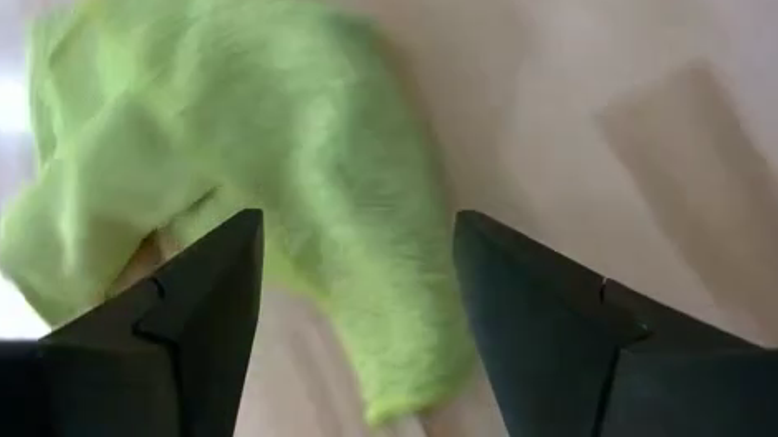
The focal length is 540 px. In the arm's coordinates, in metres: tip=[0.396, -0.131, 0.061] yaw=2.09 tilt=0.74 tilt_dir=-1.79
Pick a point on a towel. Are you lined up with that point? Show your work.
Towel: at (219, 105)
Spot straight below the gripper: (473, 228)
Error right in the image: about -0.082 m
Error up in the image: about 0.044 m
Image right, in the arm's axes = (cos(yaw), sin(yaw)) = (cos(2.09), sin(2.09)) = (-0.496, 0.868)
Image up, in the arm's axes = (-sin(yaw), cos(yaw)) = (-0.868, -0.496)
Move = error right * image right + error up * image up = -0.082 * (-0.496, 0.868) + 0.044 * (-0.868, -0.496) = (0.002, -0.093) m
Goal = tip + move = (0.396, -0.131) + (0.002, -0.093) = (0.398, -0.224) m
Distance to move = sqrt(0.002^2 + (-0.093)^2) = 0.093 m
Lined up (within 0.02 m)? 0.093 >= 0.02, so no
